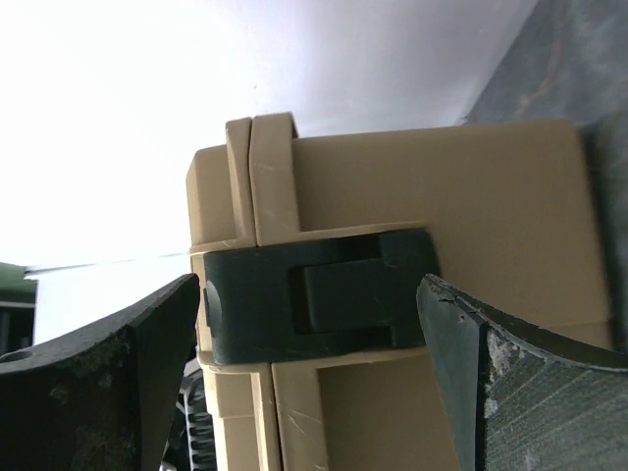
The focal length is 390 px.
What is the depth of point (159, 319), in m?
0.110
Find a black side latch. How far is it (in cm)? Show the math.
Pixel: (330, 296)
Edge pixels: (317, 241), (330, 356)
Size in the image = sqrt((330 - 317)**2 + (356 - 241)**2) = 116 px
Real size ~ 5.2 cm
Distance from the camera = focal length * real size / size in the image = 390 * 5.2 / 116 = 17.5 cm
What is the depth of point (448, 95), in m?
0.393
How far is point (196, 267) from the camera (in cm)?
20.3
